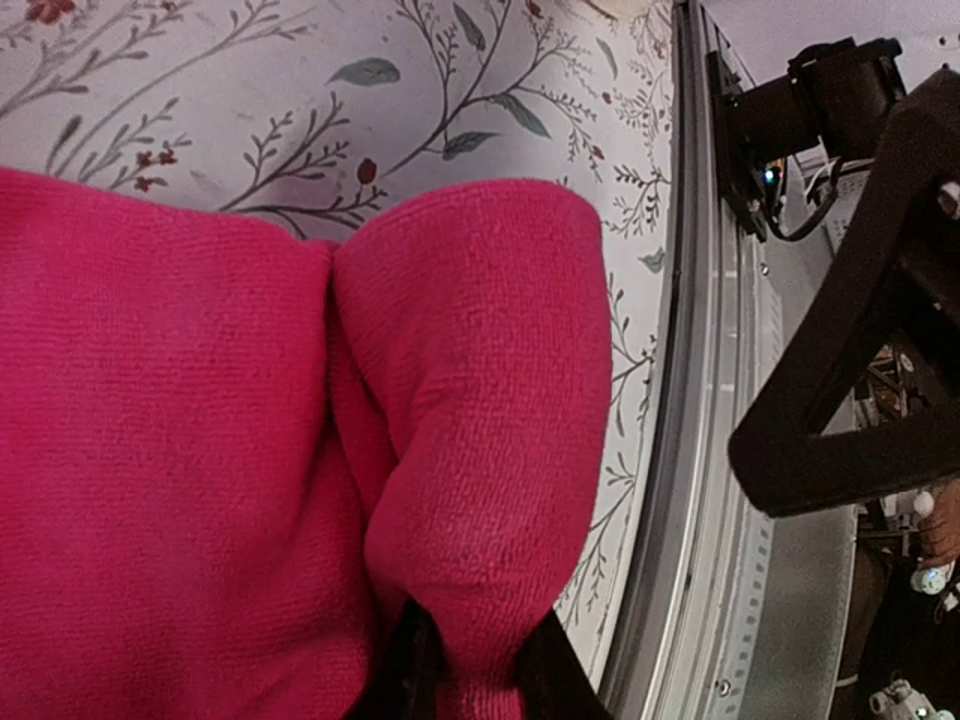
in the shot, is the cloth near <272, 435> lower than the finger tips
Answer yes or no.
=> No.
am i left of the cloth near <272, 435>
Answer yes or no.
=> no
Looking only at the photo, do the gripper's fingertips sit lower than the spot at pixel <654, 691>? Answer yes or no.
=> No.
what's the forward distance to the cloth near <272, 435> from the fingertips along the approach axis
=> Something like 13 mm.
